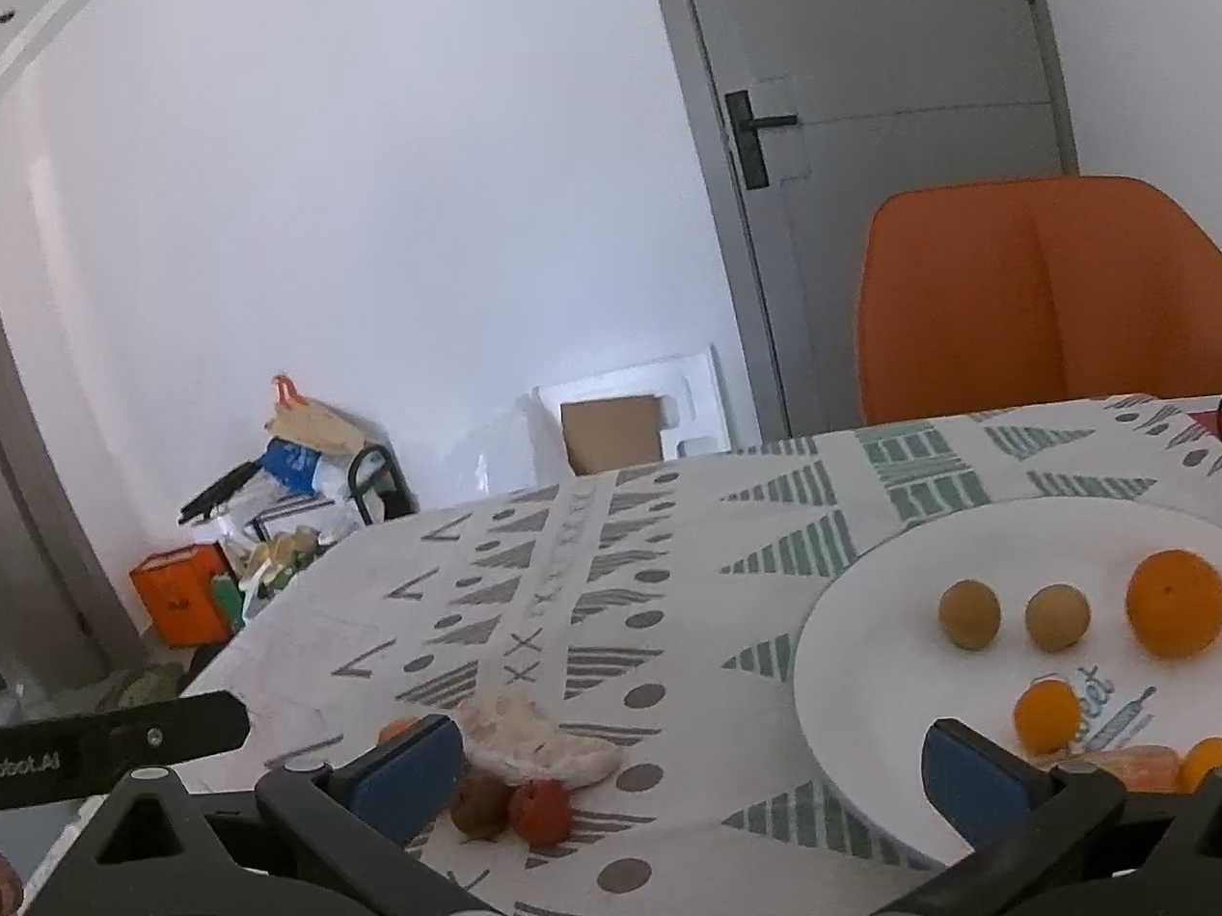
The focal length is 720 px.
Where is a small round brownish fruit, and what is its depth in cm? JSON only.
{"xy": [969, 606], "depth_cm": 27.0}
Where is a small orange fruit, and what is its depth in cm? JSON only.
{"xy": [1179, 598], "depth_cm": 22.0}
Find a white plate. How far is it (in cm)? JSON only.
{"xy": [879, 672], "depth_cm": 26.0}
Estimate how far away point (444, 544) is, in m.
0.509
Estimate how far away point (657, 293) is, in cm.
162.0
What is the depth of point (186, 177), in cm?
150.3
